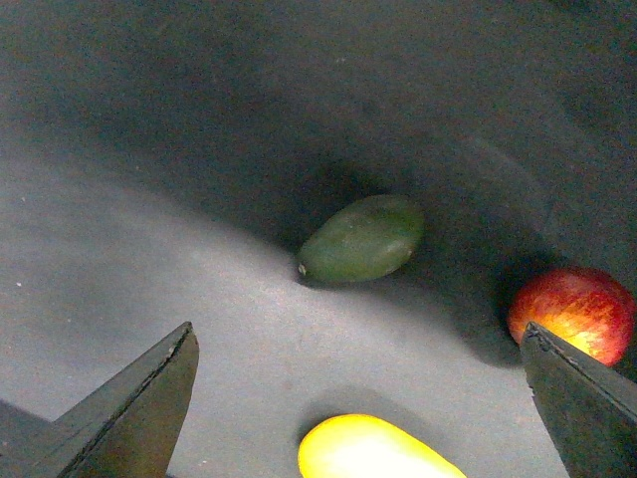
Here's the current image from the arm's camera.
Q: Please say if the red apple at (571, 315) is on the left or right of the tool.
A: Should be right.
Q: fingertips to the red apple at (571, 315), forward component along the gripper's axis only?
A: Still 0.130 metres.
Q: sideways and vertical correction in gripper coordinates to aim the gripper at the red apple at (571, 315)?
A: The gripper should go 0.162 metres to the right and 0.105 metres down.
